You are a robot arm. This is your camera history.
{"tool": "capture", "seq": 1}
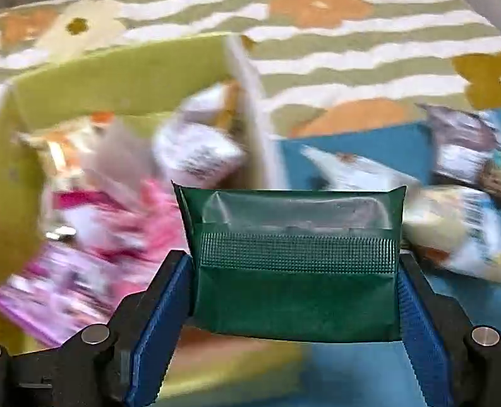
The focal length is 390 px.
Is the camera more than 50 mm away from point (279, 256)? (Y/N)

Y

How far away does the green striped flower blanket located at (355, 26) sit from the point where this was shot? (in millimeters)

About 874 mm

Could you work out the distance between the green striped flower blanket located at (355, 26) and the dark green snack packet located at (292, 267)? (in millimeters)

About 922 mm

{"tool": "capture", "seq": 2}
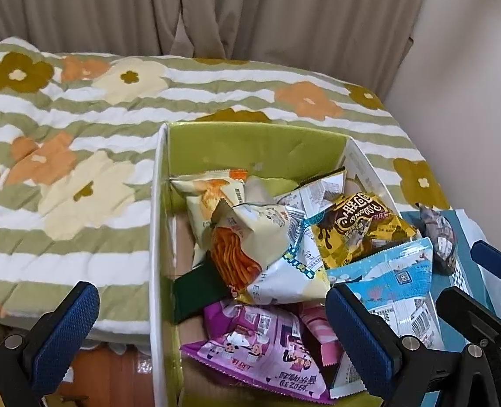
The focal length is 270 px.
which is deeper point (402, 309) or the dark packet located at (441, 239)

The dark packet located at (441, 239)

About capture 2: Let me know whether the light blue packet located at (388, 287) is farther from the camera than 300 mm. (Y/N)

N

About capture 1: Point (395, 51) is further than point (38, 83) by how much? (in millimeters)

About 466 mm

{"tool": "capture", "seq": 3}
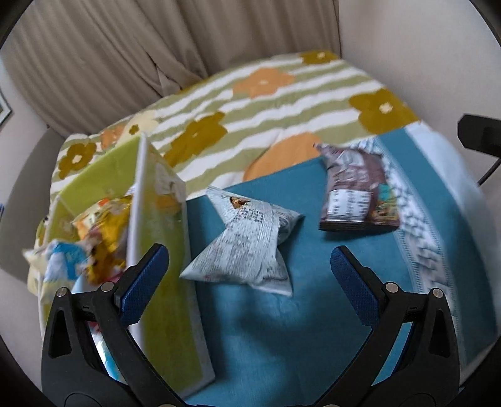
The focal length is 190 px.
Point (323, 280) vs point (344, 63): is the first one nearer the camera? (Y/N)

Y

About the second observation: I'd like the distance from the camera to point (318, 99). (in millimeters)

About 992 mm

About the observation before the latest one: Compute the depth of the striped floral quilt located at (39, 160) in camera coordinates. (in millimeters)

About 521 mm

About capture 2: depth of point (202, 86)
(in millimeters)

About 888 mm

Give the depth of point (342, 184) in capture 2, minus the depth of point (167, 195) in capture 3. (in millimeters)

118 mm

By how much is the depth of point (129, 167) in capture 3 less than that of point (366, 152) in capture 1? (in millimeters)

167 mm

